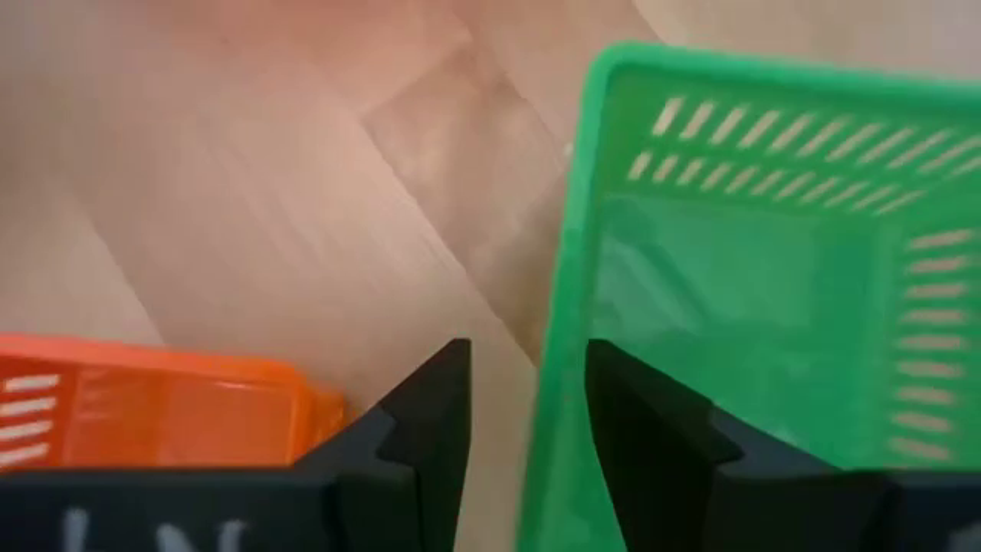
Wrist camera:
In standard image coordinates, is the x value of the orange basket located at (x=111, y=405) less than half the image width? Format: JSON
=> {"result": "yes"}
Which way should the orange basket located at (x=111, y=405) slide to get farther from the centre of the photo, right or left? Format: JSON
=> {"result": "left"}
